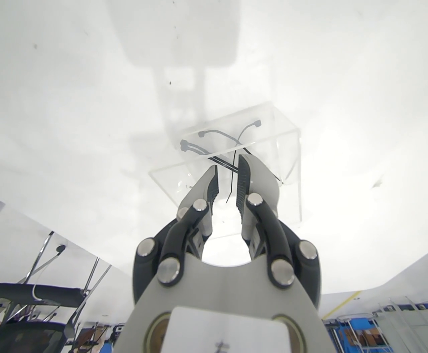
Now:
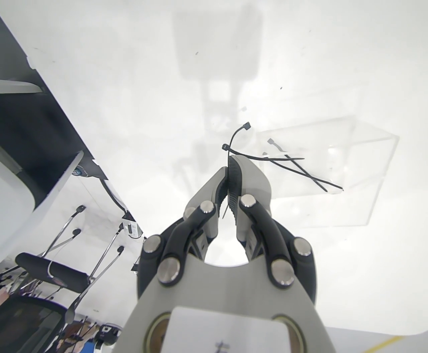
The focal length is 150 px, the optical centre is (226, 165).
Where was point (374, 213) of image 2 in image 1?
[321, 200]
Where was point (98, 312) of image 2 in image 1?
[107, 316]
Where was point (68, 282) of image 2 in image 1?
[60, 301]
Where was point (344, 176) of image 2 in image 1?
[280, 171]
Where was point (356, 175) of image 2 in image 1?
[293, 166]
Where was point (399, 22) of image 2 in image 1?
out of view
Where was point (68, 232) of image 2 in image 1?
[50, 250]
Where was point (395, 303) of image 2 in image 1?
[361, 268]
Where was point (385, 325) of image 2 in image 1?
[356, 285]
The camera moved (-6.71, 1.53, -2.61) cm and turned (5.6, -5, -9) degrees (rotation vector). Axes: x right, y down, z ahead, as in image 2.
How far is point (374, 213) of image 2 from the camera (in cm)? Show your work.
Match in image 1: (321, 200)
Lens distortion: small
Corrected for the turn = (321, 200) rotated by (-5.6, 5, 9) degrees = (335, 236)
Disparity in x = 335 - 374 = -39 px
Pixels from centre = 335 - 226 = 109 px
Depth = (focal length * move right - pixels from centre * move ahead) / disparity = (150 * (-6.71) - 109 * (-2.61)) / (-39) = (-1006.5 - (-284.49)) / (-39) = -722.01 / (-39) = 18.5 cm
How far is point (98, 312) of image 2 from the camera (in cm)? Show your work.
Match in image 1: (107, 316)
Lens distortion: small
Corrected for the turn = (107, 316) rotated by (-5.6, 5, 9) degrees = (93, 315)
Disparity in x = 93 - 98 = -5 px, too small to triangulate
Depth ~ 289.7 cm
